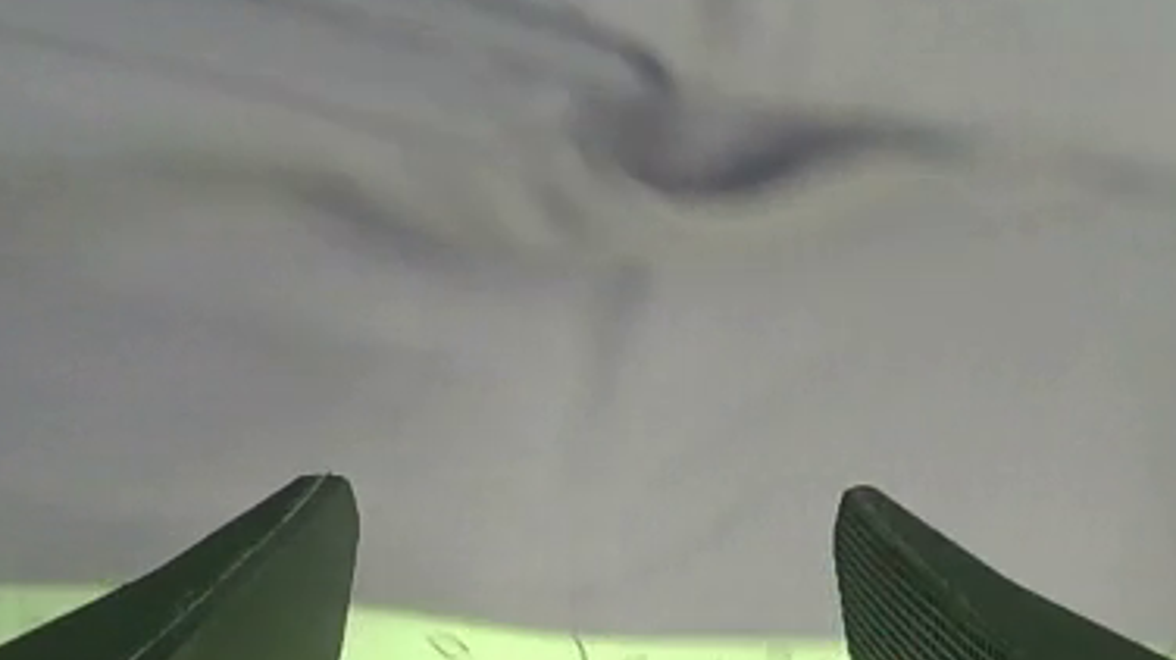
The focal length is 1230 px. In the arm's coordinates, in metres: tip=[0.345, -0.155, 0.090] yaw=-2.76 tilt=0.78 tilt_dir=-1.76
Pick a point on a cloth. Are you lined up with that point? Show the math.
Cloth: at (602, 86)
Spot straight below the gripper: (380, 372)
Offset right in the picture ≈ 0.040 m
Offset up in the picture ≈ 0.050 m
Picture right, in the arm's axes = (cos(yaw), sin(yaw)) = (cos(-2.76), sin(-2.76)) = (-0.928, -0.372)
Picture up, in the arm's axes = (-sin(yaw), cos(yaw)) = (0.372, -0.928)
Move = offset right * picture right + offset up * picture up = 0.040 * (-0.928, -0.372) + 0.050 * (0.372, -0.928) = (-0.019, -0.061) m
Goal = tip + move = (0.345, -0.155) + (-0.019, -0.061) = (0.326, -0.216) m
Length of the move = sqrt((-0.019)^2 + (-0.061)^2) = 0.064 m
Lined up (within 0.02 m)? 0.064 >= 0.02, so no
